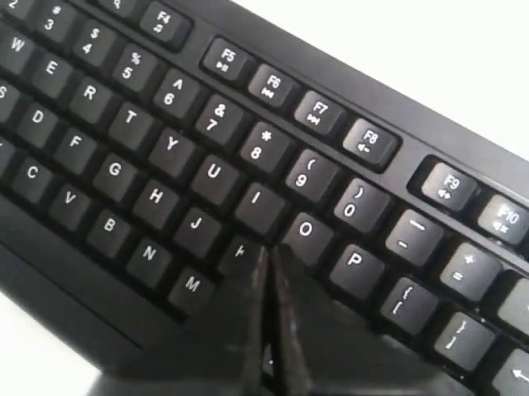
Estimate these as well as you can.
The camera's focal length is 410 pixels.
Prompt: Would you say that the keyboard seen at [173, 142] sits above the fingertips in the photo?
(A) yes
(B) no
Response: A

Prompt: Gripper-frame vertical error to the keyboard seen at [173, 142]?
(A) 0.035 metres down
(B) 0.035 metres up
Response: B

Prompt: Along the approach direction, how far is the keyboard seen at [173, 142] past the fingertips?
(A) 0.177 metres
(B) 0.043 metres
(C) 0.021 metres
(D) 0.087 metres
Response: B

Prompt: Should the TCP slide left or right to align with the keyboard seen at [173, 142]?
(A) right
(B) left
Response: B

